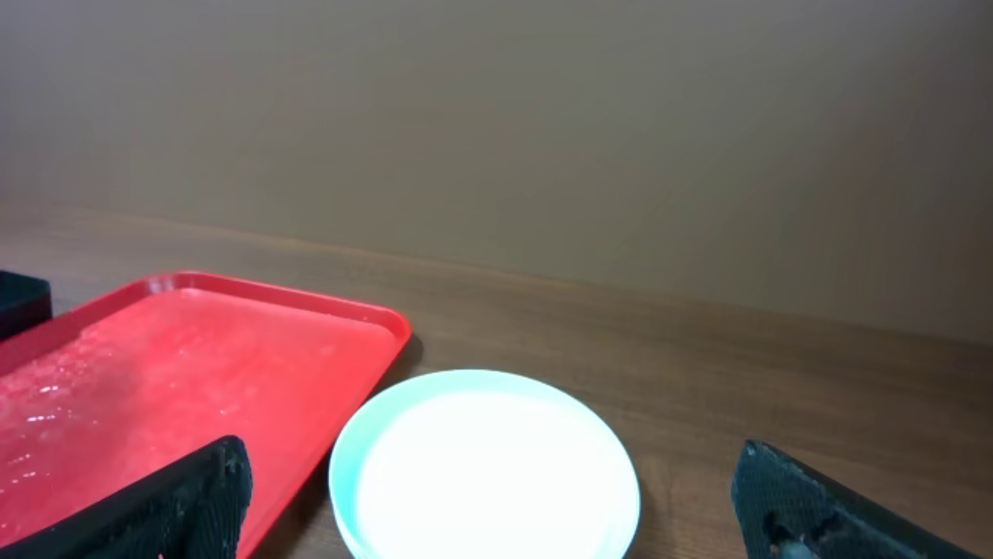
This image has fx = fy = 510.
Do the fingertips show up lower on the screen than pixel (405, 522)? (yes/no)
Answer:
No.
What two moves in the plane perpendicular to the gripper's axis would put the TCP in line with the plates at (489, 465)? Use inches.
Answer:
Go 0.1 inches left and 7.1 inches down.
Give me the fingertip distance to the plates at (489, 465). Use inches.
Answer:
Estimated at 10.0 inches.
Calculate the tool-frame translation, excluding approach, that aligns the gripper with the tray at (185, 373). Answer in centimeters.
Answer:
Move 24.7 centimeters left and 16.5 centimeters down.
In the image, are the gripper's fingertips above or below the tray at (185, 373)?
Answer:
In the image, the gripper's fingertips are below the tray at (185, 373).
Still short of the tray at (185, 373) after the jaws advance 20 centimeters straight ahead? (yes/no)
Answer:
yes
